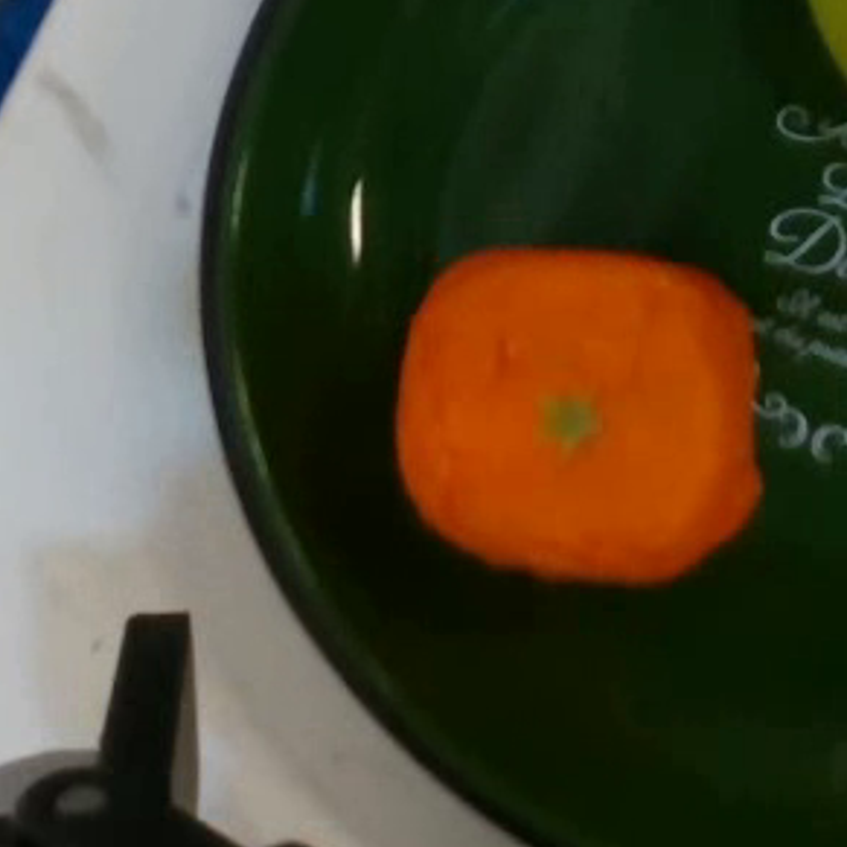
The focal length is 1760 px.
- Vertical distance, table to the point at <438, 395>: 4.9 cm
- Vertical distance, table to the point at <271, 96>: 2.8 cm
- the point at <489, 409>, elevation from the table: 5.1 cm
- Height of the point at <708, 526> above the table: 4.1 cm
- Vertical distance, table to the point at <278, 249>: 2.1 cm
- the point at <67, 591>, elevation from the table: 0.0 cm
